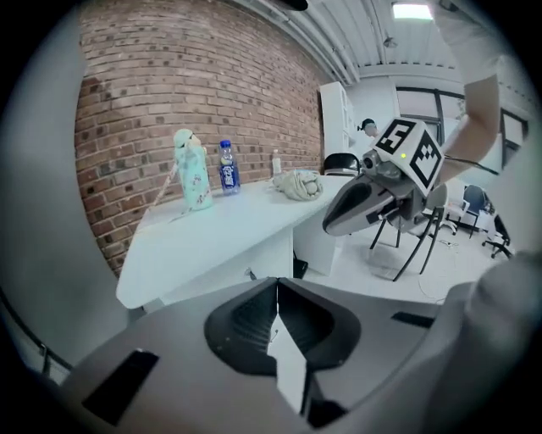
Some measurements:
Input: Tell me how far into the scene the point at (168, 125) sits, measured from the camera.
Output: 0.425 metres.
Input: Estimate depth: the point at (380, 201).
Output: 0.129 metres.
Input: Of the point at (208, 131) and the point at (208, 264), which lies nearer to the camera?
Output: The point at (208, 264).
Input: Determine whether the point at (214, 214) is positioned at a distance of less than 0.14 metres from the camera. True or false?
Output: False.
